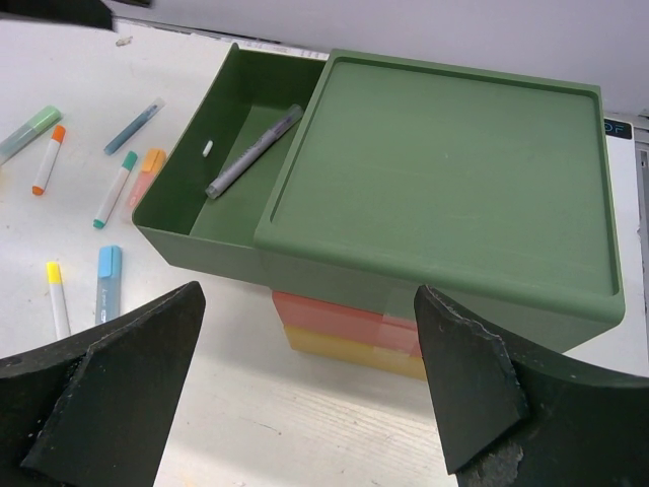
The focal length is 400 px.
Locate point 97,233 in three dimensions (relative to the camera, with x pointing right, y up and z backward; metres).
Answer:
(-0.284, 0.020, -0.493)

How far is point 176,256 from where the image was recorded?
0.271 meters

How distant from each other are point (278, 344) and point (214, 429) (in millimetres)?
101

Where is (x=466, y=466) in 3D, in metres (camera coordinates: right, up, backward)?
(0.035, -0.054, -0.098)

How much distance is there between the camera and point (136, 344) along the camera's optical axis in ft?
0.322

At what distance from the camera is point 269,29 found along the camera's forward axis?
0.693m

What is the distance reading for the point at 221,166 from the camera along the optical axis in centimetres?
33.6

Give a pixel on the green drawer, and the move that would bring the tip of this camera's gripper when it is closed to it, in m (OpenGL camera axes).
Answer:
(194,238), offset (-0.074, 0.023, -0.094)

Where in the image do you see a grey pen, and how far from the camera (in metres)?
(254,151), 0.339 metres

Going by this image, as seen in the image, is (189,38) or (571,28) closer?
(571,28)

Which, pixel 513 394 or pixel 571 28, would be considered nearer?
pixel 513 394

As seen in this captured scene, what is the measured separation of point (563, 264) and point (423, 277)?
0.245 ft

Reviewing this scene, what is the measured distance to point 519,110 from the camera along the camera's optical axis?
0.271m

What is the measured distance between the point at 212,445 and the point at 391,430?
0.170 metres

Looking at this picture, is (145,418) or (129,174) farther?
(129,174)

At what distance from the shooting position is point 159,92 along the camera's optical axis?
620 millimetres

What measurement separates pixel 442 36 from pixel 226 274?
0.534m

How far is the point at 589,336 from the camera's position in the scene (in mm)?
215

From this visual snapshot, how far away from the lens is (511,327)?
0.230 m
